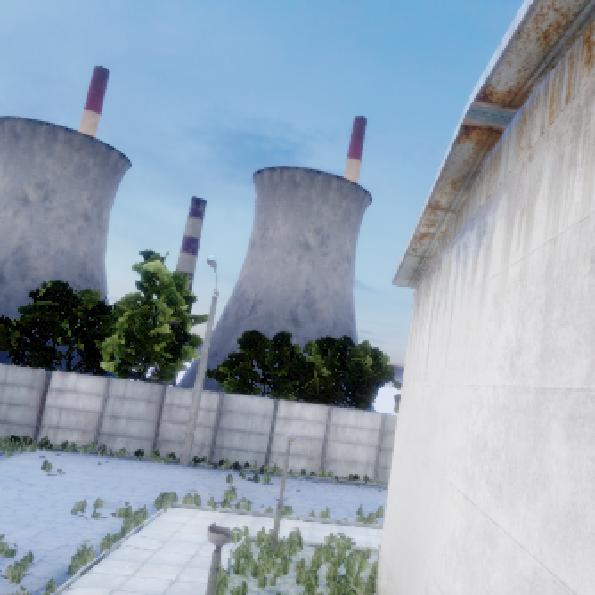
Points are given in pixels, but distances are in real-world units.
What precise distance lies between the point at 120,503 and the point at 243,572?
753 cm

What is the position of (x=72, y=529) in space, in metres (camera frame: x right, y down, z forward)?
(-6.18, 6.63, 17.75)

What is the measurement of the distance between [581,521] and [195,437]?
1150 inches

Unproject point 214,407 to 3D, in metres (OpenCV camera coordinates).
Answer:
(-4.05, 5.78, 31.40)

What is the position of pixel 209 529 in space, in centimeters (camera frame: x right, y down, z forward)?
(-93, 263, 674)

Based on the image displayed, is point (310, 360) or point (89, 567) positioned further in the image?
point (310, 360)

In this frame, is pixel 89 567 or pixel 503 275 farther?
pixel 89 567

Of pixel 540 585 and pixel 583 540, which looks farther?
pixel 540 585

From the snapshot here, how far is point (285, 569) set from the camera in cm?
1508

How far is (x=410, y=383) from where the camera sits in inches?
517

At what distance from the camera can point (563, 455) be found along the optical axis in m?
4.03

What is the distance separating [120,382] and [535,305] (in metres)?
29.5

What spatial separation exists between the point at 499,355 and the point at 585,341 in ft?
7.30

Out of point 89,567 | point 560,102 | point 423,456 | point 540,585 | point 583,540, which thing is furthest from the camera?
point 89,567

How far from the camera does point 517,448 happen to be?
5.09 meters

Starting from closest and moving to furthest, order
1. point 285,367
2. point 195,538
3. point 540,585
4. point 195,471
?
point 540,585 → point 195,538 → point 195,471 → point 285,367

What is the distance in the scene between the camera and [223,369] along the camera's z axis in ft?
112

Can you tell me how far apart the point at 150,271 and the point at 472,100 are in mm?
29622

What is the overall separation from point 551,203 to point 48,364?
1431 inches

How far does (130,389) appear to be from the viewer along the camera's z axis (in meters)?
32.0

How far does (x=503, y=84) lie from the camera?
6264mm

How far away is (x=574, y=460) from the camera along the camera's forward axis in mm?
3826

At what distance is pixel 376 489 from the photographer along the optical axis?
28.8 m
